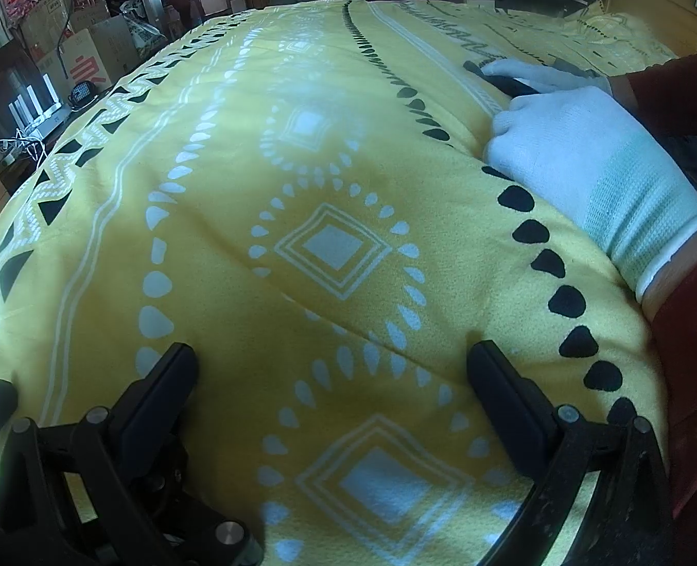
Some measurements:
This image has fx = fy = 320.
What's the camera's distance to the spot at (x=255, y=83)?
Its depth is about 26.3 cm.

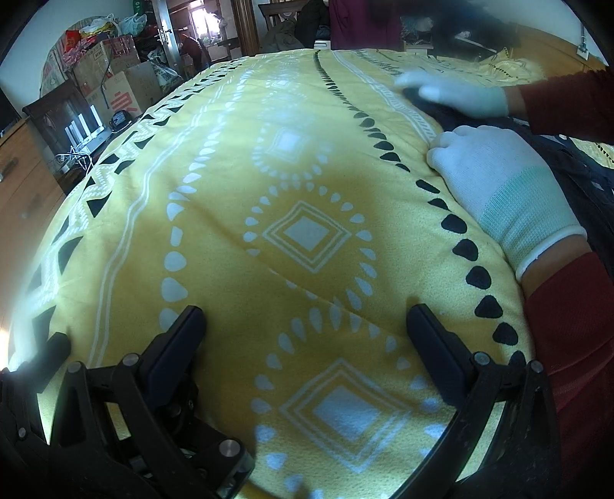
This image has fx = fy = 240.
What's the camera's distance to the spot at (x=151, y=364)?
Its depth is about 6.1 cm.

